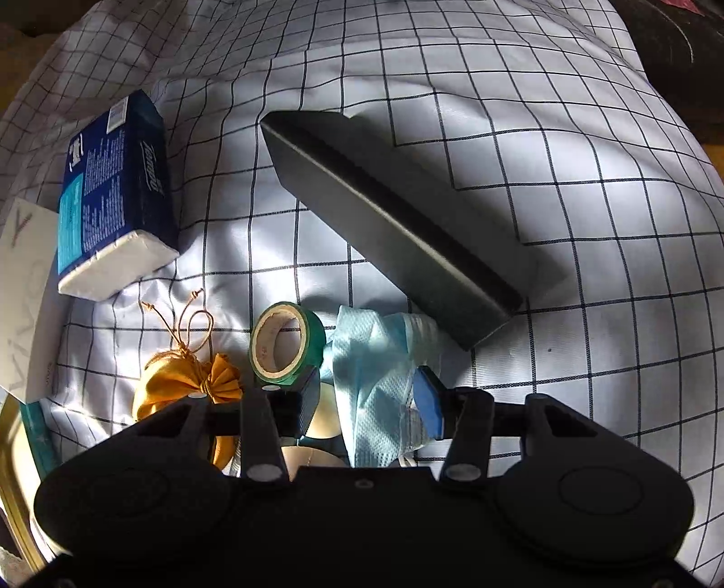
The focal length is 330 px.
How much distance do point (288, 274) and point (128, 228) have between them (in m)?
0.112

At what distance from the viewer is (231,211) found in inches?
8.88

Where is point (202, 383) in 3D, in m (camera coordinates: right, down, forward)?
(-0.097, 0.052, 0.179)

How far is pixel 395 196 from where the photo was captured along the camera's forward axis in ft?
0.465

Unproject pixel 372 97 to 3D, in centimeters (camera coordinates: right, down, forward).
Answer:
(0.5, -14.6, 21.9)

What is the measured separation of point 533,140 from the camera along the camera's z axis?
0.612 feet

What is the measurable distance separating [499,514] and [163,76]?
0.519 metres

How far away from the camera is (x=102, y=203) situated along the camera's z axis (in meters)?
0.177

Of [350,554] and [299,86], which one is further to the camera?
[299,86]

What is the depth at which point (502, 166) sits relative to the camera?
0.194m

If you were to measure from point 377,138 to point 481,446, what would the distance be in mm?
185

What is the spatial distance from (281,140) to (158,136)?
0.163 m

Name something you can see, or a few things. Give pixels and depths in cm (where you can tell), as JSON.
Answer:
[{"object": "blue tissue pack", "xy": [113, 199], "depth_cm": 17.7}, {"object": "long black box", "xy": [392, 220], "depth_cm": 14.0}, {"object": "pouch", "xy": [180, 388]}, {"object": "face mask", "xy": [376, 388], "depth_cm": 15.9}]

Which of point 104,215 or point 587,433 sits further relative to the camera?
point 104,215

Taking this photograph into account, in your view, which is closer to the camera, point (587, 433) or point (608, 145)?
point (587, 433)

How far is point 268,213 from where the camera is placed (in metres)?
0.223

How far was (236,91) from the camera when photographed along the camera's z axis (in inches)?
9.86

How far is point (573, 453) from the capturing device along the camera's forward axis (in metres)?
0.055
